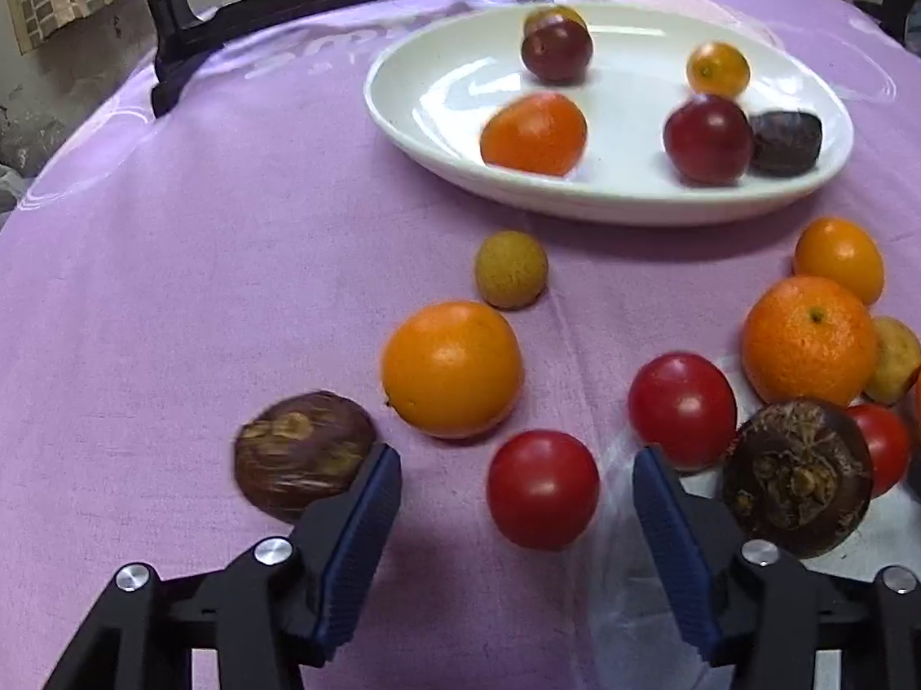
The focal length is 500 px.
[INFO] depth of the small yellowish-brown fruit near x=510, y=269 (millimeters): 161
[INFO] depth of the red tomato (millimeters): 111
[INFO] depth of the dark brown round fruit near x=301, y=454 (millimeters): 119
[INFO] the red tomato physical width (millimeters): 27
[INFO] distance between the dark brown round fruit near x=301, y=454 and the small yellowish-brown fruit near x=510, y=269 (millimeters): 86
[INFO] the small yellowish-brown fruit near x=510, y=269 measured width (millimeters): 25
